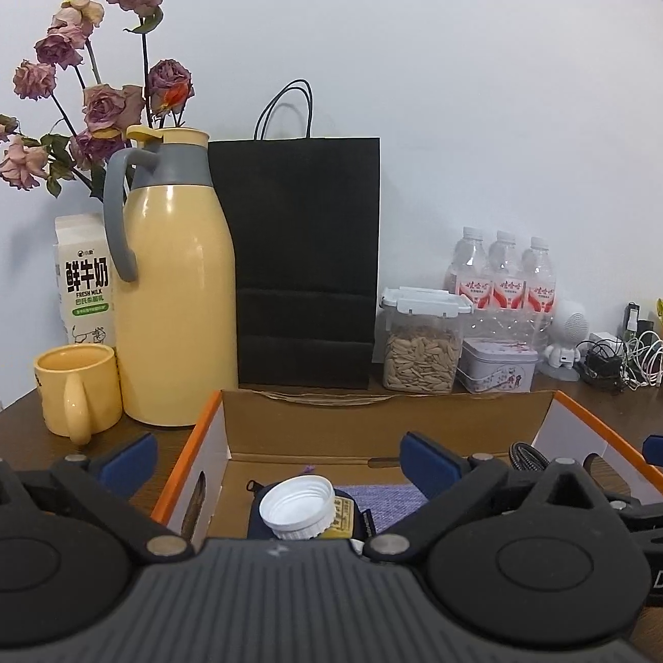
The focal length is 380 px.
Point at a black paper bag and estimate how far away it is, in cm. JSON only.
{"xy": [300, 203], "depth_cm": 45.5}
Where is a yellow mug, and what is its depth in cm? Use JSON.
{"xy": [76, 378], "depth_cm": 32.7}
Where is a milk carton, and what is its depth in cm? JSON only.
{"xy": [82, 252], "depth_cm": 43.4}
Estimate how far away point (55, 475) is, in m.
0.079
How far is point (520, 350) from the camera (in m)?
0.463
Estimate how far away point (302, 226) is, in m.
0.462
